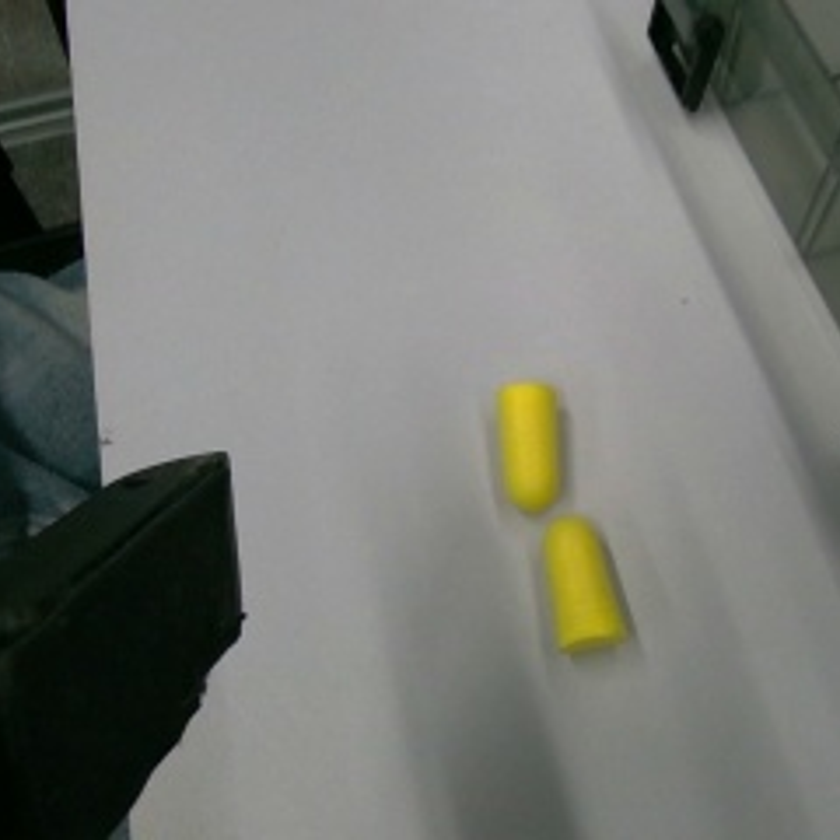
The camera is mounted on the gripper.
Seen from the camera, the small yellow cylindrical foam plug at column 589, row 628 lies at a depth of 5in.
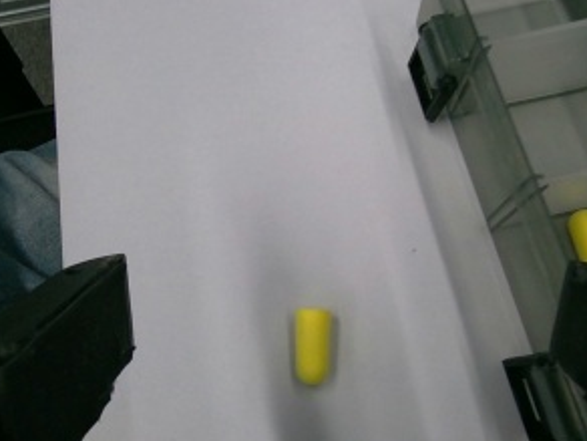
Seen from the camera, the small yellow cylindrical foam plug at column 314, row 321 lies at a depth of 6in.
